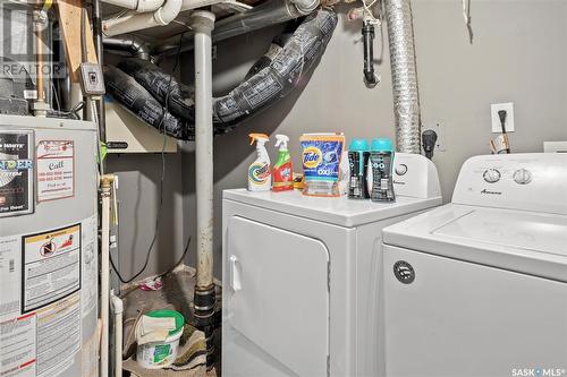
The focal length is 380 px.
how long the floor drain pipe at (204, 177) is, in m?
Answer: Around 1.774 m.
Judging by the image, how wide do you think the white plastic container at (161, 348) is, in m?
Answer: Around 0.297 m.
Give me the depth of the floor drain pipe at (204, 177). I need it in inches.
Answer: Around 74.6 in.
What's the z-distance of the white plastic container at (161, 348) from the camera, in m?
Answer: Around 1.784 m.
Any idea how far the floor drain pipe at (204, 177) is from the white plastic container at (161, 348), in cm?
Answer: Around 84.0 cm.
